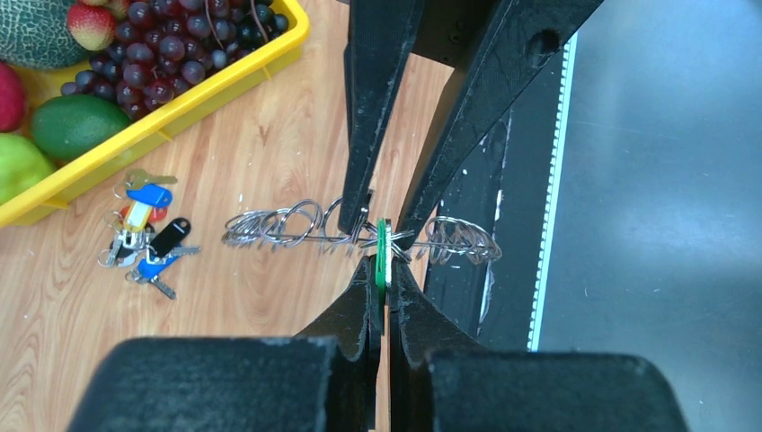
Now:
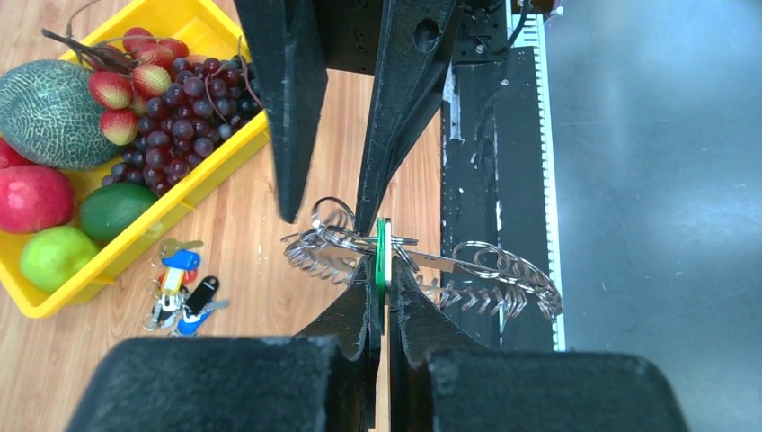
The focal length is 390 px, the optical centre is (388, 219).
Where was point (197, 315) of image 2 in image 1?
[162, 258]
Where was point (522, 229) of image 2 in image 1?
[519, 223]
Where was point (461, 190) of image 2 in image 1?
[465, 171]
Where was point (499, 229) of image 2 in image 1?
[496, 219]
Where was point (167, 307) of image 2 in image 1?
[128, 244]
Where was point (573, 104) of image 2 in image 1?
[593, 103]
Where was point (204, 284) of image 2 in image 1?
[173, 226]
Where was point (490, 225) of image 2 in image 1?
[488, 213]
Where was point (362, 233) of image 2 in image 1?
moved
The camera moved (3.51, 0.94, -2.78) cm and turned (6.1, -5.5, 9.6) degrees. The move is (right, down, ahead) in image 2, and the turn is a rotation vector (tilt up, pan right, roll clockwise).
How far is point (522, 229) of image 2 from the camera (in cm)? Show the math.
In image 1: (519, 223)
Lens distortion: small
Without the rotation = (519, 223) rotated by (-6.1, 5.5, -9.6) degrees = (565, 239)
Disparity in x = 565 - 522 = 43 px
Pixels from centre = 565 - 388 = 177 px
Depth = (focal length * move right - pixels from centre * move ahead) / disparity = (390 * 3.51 - 177 * (-2.78)) / 43 = (1368.9 - (-492.06)) / 43 = 1860.96 / 43 = 43.3 cm
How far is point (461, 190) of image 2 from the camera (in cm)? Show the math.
In image 1: (465, 171)
Lens distortion: small
Without the rotation = (465, 171) rotated by (-6.1, 5.5, -9.6) degrees = (498, 197)
Disparity in x = 498 - 461 = 37 px
Pixels from centre = 498 - 388 = 110 px
Depth = (focal length * move right - pixels from centre * move ahead) / disparity = (390 * 3.51 - 110 * (-2.78)) / 37 = (1368.9 - (-305.8)) / 37 = 1674.7 / 37 = 45.3 cm
